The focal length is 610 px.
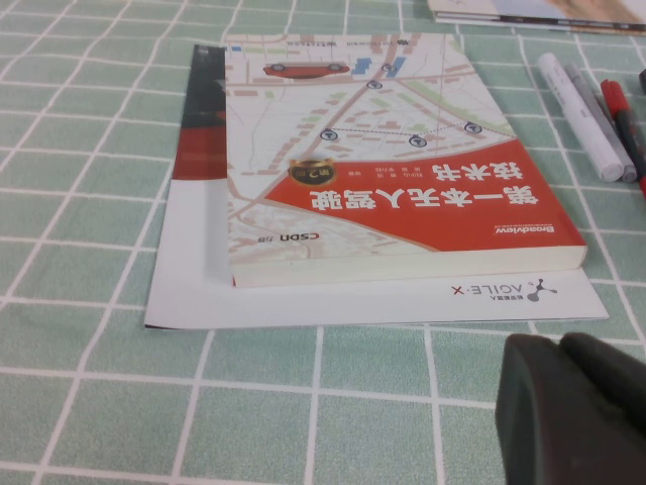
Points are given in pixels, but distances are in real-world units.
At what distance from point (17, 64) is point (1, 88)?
0.040 metres

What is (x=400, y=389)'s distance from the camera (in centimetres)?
26.7

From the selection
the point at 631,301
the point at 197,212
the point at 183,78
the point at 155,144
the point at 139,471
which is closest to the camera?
the point at 139,471

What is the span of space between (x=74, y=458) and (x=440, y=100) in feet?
1.049

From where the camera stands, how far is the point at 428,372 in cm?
27.3

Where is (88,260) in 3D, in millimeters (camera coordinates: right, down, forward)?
(-127, 6, 332)

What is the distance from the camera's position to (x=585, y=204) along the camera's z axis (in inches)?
14.17

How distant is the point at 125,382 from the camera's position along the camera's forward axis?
0.892ft

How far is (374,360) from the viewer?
27.8 centimetres

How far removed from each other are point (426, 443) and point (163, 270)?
16.2 centimetres

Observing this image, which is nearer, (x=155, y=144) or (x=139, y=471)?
(x=139, y=471)

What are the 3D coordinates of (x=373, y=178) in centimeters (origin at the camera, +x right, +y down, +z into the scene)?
(2.8, -4.1, 36.0)

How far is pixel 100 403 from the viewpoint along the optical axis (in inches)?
10.40

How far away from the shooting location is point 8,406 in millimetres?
266

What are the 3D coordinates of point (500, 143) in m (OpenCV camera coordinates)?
(0.109, -0.066, 0.386)

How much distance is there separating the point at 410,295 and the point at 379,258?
0.024 metres

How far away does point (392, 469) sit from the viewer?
0.783 ft

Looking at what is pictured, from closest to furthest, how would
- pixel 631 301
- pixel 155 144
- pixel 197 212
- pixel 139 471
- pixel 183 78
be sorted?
pixel 139 471, pixel 631 301, pixel 197 212, pixel 155 144, pixel 183 78

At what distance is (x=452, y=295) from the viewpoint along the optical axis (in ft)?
1.005

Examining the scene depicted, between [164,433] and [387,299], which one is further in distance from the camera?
[387,299]

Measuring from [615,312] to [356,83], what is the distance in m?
0.250

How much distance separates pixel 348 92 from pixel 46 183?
0.697 ft

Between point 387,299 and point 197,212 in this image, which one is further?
point 197,212
